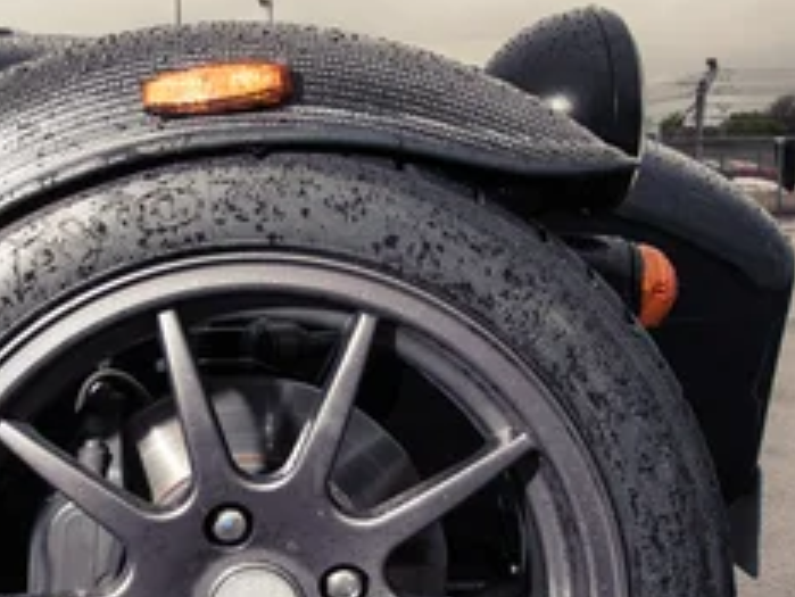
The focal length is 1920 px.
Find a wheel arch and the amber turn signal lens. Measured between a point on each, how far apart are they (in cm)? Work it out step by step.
Wheel arch: at (32, 168), depth ≈ 111.7 cm
Amber turn signal lens: at (220, 86), depth ≈ 112.0 cm
Gap in the image plane ≈ 11.9 cm
Depth gap = 112.0 − 111.7 = 0.3 cm
Total distance = √(gap in the image plane² + depth gap²) = √(11.9² + 0.3²) = 11.9 cm
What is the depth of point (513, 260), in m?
1.128
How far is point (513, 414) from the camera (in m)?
1.124
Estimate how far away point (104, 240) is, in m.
1.109
